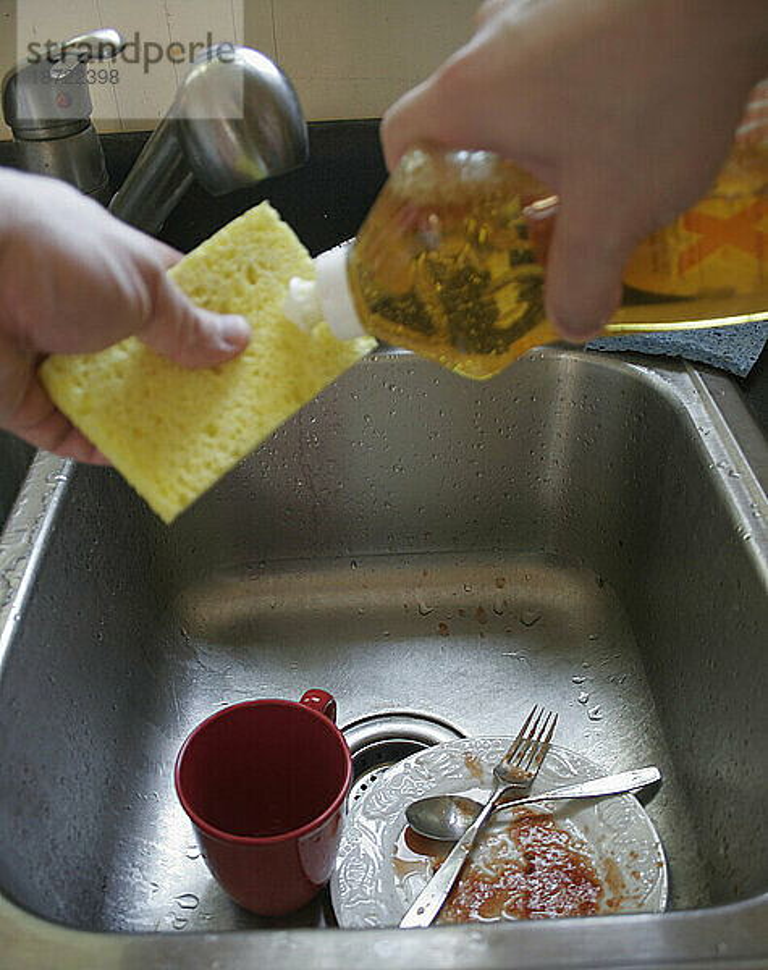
**What is the true 3D distance from the drain strainer @ [390, 744] to the surface at [471, 493]? I need it in centimetres.**
Roughly 19.9 centimeters in a straight line.

**What is the true 3D distance from the yellow sponge @ [212, 400] to the white plate @ [472, 773]? I need it in centimetres.**
Roughly 30.4 centimeters in a straight line.

**What is the true 3D distance from the red mug @ [267, 797] to the spoon @ [468, 810]? I need it in centimetres.**
Roughly 11.3 centimeters in a straight line.

**What is the true 3D distance from the fork @ [503, 783] to the surface at [603, 351]? I need it in centimetres.**
Roughly 29.2 centimeters in a straight line.

